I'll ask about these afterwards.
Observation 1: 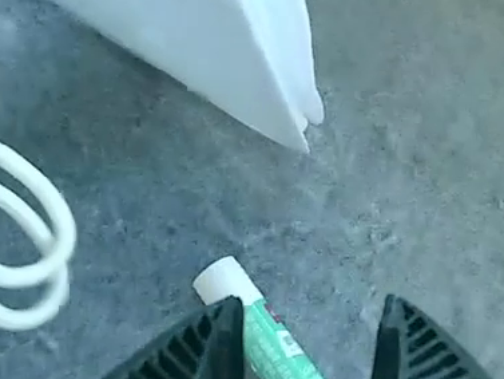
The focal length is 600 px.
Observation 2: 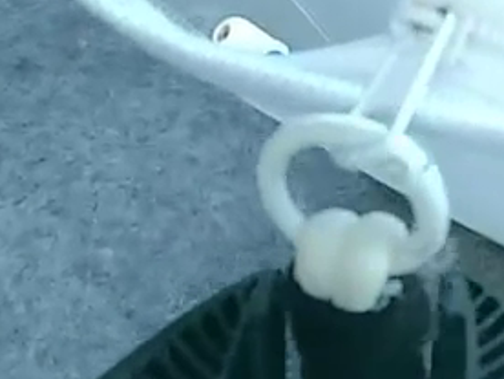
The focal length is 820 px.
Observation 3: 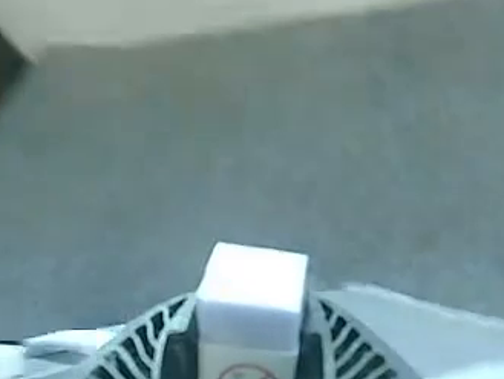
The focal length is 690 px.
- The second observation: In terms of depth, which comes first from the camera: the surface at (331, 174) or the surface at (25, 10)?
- The surface at (331, 174).
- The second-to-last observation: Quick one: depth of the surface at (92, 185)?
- Approximately 333 millimetres.
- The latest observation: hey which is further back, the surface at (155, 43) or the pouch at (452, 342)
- The surface at (155, 43).
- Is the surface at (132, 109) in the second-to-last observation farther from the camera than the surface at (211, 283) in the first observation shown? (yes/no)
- Yes.
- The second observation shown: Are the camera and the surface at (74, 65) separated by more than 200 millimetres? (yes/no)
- Yes.
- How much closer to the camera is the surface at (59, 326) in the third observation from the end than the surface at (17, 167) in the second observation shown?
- 113 millimetres.
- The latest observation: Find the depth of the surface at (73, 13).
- Approximately 739 millimetres.
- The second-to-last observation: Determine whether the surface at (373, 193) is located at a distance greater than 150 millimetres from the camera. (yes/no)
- Yes.
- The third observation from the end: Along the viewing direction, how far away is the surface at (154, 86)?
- Approximately 292 millimetres.
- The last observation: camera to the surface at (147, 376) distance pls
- Approximately 111 millimetres.
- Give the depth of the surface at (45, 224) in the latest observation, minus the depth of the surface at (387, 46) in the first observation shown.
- 271 millimetres.
